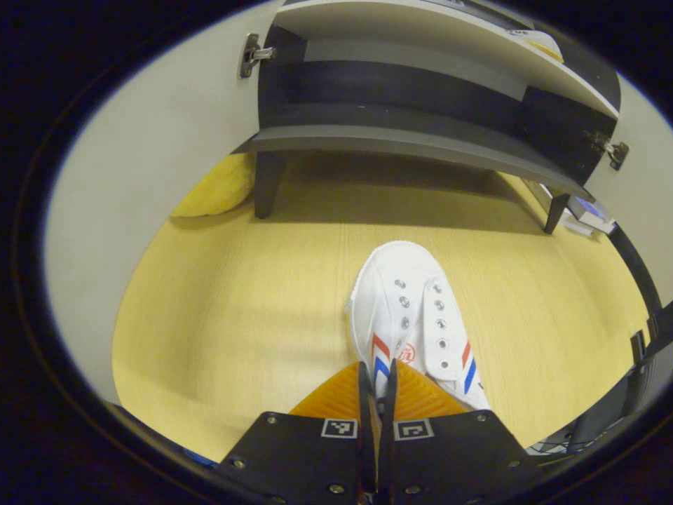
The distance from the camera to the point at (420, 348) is thirteen centimetres.
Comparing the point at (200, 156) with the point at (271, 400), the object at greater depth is the point at (271, 400).
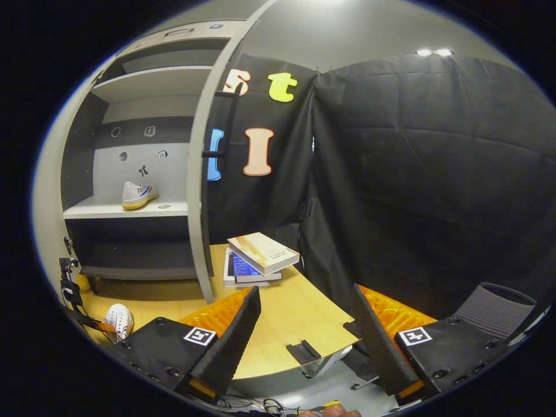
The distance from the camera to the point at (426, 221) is fifty centimetres.
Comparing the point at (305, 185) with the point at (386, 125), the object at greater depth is the point at (305, 185).
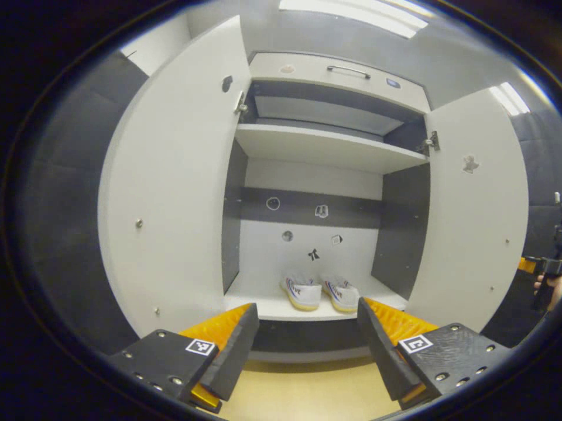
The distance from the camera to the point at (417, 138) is thirty-eight centimetres.
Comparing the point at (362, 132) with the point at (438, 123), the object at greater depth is the point at (362, 132).
